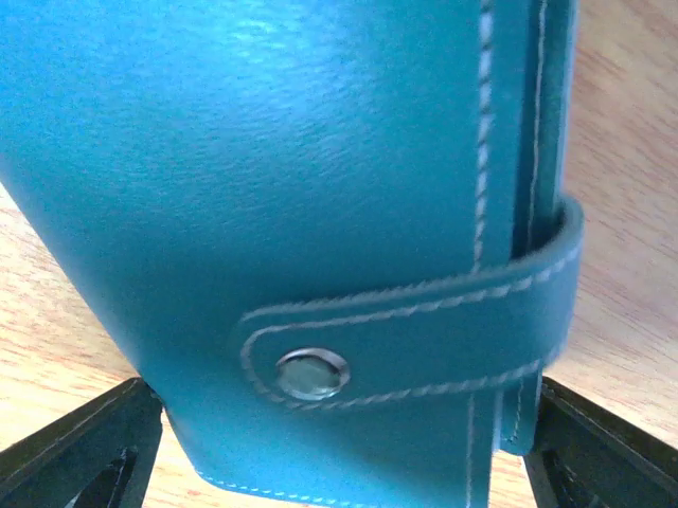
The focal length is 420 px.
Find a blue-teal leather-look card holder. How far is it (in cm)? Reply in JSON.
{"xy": [300, 201], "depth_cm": 5.4}
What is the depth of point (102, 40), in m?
0.047
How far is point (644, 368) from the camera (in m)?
0.108
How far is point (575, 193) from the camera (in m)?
0.080
